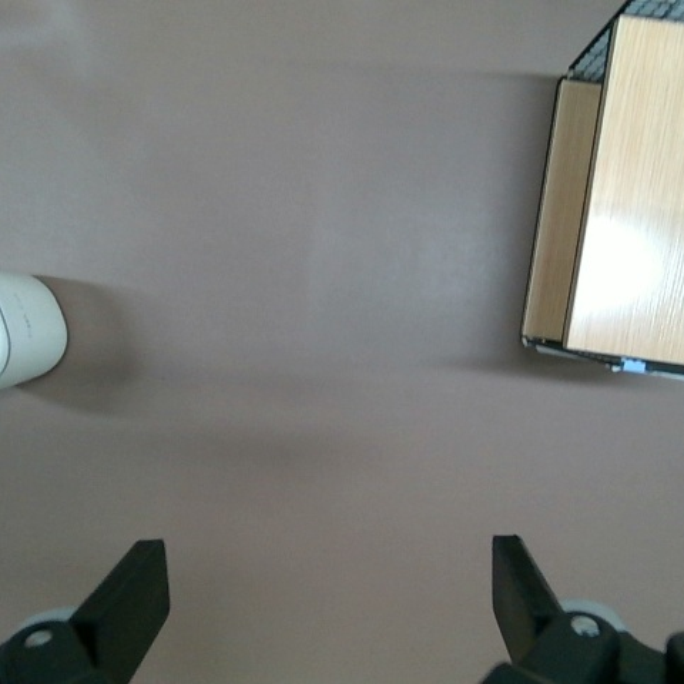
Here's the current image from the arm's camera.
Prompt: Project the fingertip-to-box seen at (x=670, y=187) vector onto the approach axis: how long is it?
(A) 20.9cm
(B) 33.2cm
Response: B

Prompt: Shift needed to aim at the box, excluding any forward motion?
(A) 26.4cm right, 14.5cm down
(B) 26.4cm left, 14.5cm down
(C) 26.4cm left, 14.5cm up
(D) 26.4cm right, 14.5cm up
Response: D

